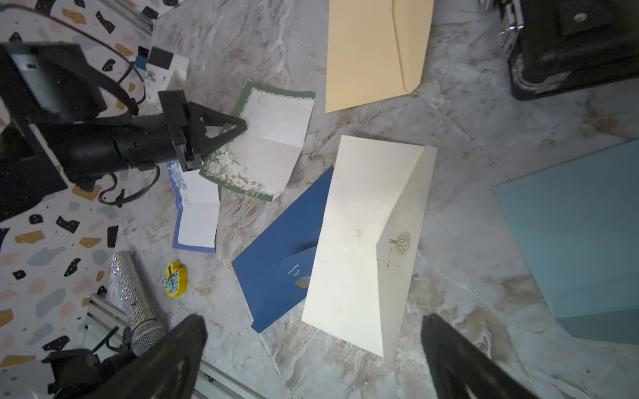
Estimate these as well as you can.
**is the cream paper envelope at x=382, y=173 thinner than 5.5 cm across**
no

